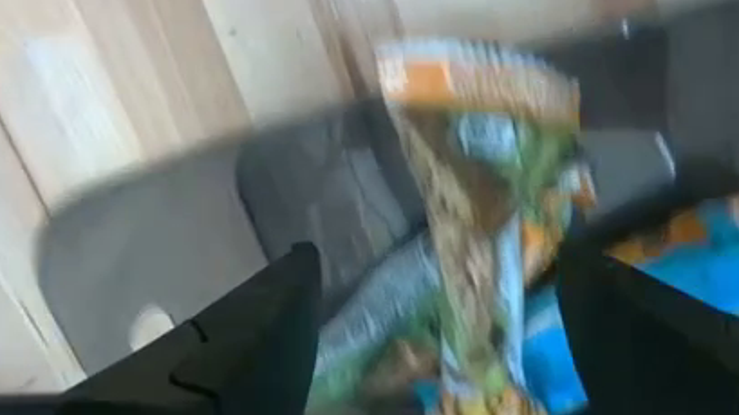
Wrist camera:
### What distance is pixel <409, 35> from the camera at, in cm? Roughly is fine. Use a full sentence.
The range from the camera to pixel <409, 35> is 18 cm.

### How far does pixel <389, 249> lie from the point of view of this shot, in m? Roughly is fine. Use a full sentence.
The distance between the lens and pixel <389, 249> is 0.20 m.

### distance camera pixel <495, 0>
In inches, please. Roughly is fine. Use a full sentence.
In this image, the depth of pixel <495, 0> is roughly 7 in.

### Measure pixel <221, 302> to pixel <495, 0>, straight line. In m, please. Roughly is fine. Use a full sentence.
The actual distance between pixel <221, 302> and pixel <495, 0> is close to 0.13 m.

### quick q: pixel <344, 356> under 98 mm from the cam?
No.

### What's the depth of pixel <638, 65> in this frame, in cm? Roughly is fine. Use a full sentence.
From the viewpoint of this photo, pixel <638, 65> is 17 cm away.

